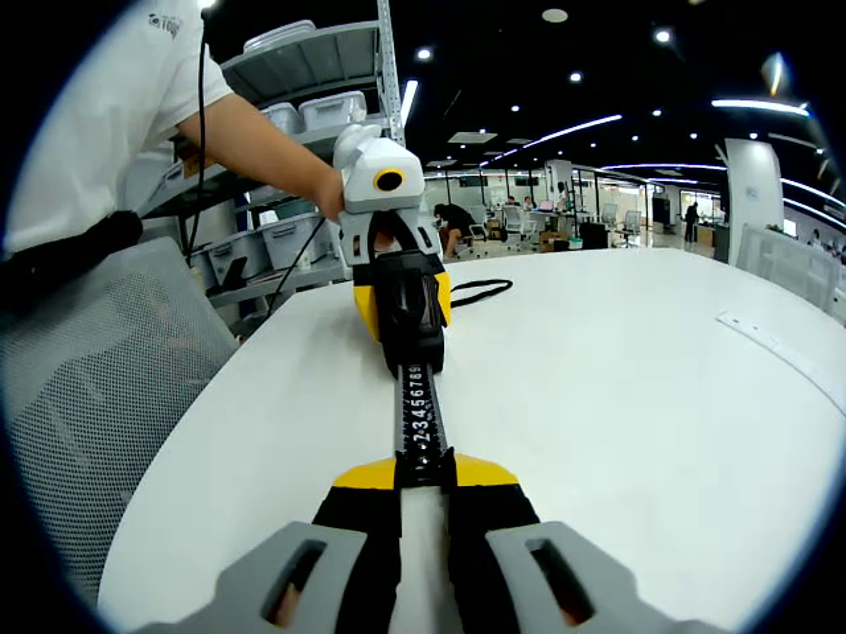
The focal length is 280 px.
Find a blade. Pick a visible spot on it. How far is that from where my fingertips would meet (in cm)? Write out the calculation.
Where the fingertips would meet: pixel (435, 454), depth ≈ 12.5 cm
Blade: pixel (421, 439), depth ≈ 13.2 cm
Forward = object depth − fingertip depth = 13.2 − 12.5 = 0.7 cm
Right of the fingertips ≈ -0.7 cm
Down from the fingertips ≈ -0.6 cm
Total distance = √(forward² + right² + down²) = √(0.7² + (-0.7)² + (-0.6)²) = 1.2 cm
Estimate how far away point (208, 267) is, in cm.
112.3
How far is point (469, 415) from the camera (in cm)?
15.7
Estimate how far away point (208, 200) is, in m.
1.074
